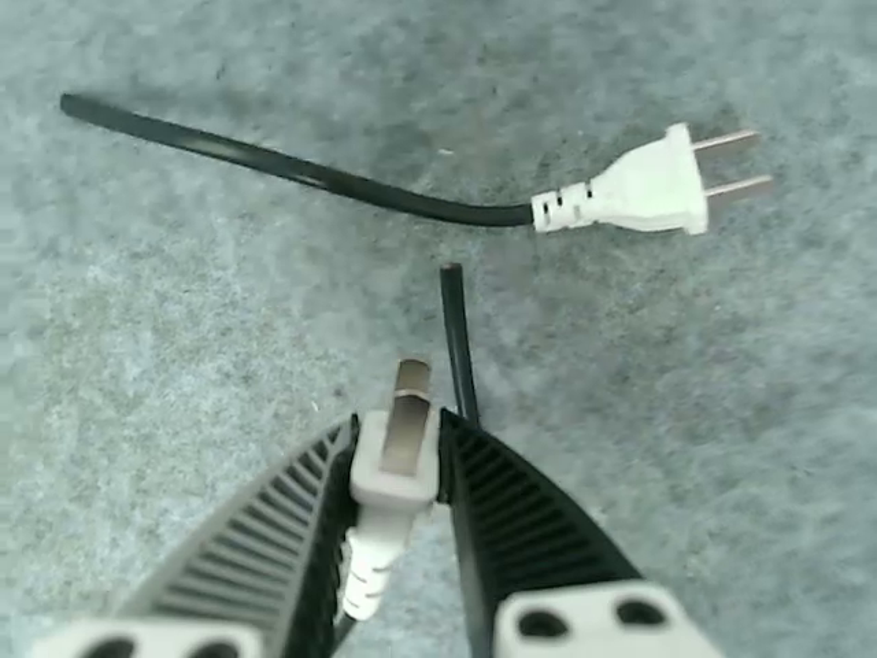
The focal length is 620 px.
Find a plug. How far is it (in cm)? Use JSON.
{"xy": [650, 191], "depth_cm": 14.4}
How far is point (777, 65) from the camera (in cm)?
14.5
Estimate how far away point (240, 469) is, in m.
0.180
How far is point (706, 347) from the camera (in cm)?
16.1
